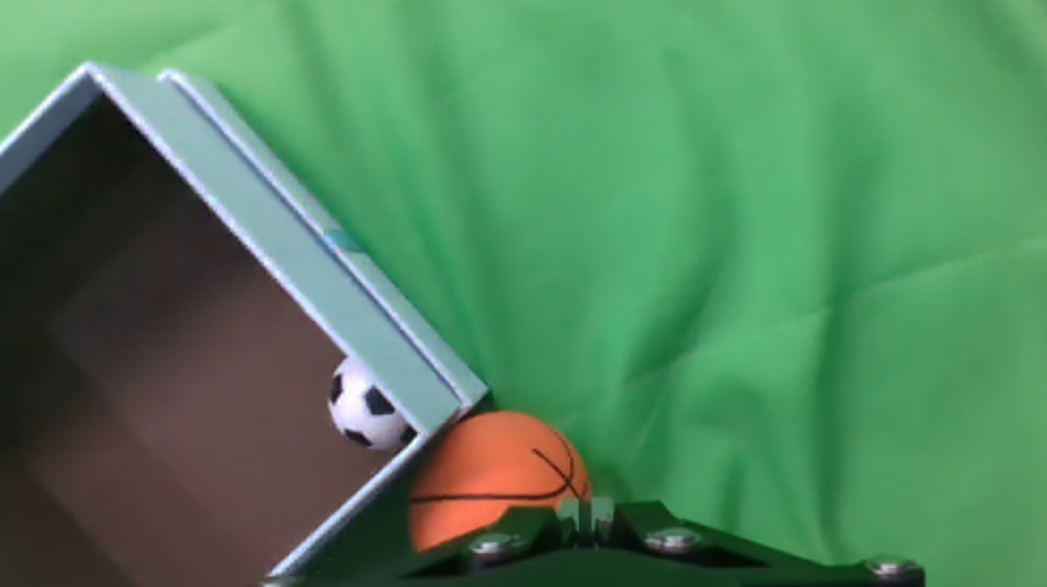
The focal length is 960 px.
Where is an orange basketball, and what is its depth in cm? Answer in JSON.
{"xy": [503, 464], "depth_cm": 29.5}
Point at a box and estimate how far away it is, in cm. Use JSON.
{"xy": [150, 292], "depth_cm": 35.1}
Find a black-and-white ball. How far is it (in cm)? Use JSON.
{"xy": [367, 417], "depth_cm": 31.0}
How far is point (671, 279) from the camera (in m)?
0.34
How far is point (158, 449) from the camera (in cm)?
35.3
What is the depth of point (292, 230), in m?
0.30
